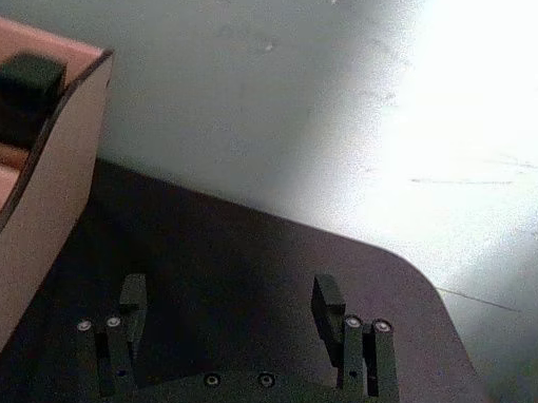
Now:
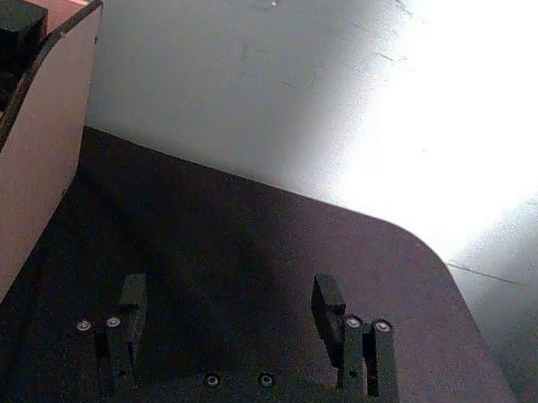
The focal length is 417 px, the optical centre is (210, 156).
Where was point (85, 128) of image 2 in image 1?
[97, 161]
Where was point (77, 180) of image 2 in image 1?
[90, 208]
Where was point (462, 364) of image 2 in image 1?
[450, 385]
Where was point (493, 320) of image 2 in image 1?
[493, 346]
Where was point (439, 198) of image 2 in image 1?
[431, 225]
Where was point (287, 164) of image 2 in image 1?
[285, 192]
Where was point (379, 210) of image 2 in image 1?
[374, 236]
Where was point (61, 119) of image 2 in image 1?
[77, 155]
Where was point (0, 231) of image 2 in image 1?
[23, 254]
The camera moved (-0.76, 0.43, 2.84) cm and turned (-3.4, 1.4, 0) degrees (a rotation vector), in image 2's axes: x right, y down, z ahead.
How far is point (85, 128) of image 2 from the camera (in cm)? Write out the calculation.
Match in image 1: (97, 161)
Lens distortion: small
Without the rotation = (97, 161) rotated by (3.4, -1.4, 0) degrees = (86, 136)
Disparity in y = 136 - 128 = 8 px, too small to triangulate
Depth ≈ 37.4 cm
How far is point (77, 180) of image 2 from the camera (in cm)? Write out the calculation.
Match in image 1: (90, 208)
Lens distortion: small
Without the rotation = (90, 208) rotated by (3.4, -1.4, 0) degrees = (80, 183)
Disparity in x = 80 - 77 = 3 px, too small to triangulate
Depth ≈ 31.6 cm
